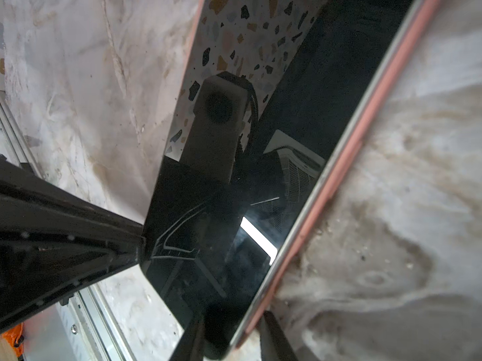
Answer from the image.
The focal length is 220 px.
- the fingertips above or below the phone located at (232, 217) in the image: Below.
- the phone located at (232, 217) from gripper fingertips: 0.043 m.
